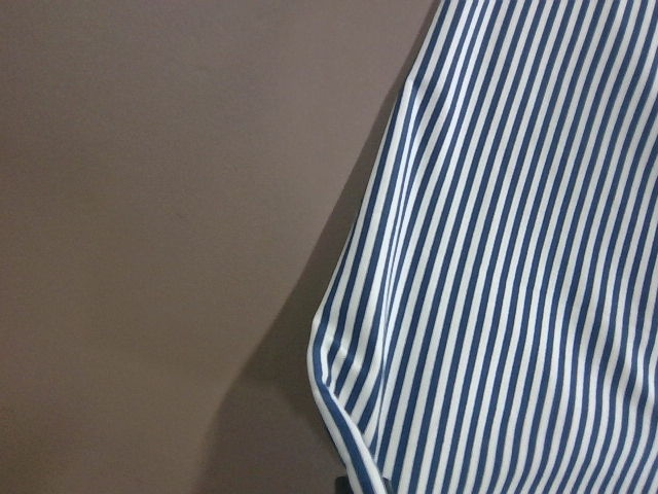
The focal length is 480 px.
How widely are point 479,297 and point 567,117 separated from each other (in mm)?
93

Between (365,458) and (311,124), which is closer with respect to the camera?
(365,458)

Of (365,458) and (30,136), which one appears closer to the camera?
(365,458)

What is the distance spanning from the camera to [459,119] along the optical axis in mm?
214

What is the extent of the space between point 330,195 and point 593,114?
0.420 feet

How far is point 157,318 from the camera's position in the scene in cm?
20.4

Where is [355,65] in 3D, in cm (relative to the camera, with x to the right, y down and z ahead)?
(1.2, -8.3, 21.5)

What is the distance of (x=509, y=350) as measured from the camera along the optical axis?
0.211m

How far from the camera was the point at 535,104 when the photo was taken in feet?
0.719

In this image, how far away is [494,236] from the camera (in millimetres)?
214

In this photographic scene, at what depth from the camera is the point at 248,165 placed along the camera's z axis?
0.210m

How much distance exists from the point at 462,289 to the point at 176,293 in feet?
0.407

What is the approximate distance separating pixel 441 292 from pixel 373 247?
3.6 centimetres

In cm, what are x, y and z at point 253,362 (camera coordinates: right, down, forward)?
(-3.2, 4.8, 20.3)

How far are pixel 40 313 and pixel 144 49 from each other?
0.403 feet

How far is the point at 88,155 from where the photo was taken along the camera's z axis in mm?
208

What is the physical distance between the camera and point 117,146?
0.683 ft

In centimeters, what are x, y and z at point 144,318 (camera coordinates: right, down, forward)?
(-7.9, 2.9, 20.4)

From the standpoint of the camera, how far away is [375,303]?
0.662 ft

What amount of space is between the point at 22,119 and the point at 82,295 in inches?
3.22
